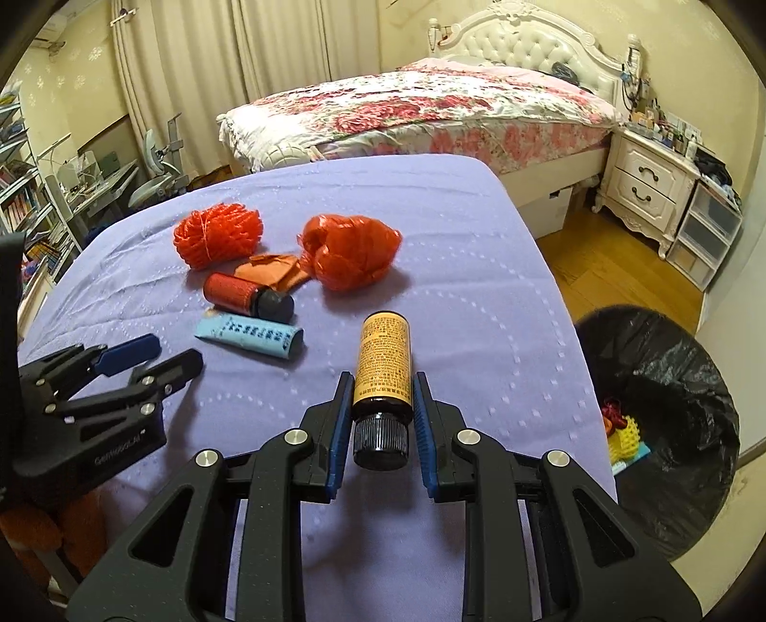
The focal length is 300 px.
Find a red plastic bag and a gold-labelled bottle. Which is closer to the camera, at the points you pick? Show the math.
Red plastic bag: pixel (347, 251), depth ≈ 16.3 cm
Gold-labelled bottle: pixel (381, 411), depth ≈ 10.2 cm
Compare the depths: 10.2 < 16.3
Answer: gold-labelled bottle
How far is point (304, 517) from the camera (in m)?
0.101
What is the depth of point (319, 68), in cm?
203.8
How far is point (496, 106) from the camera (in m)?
0.656
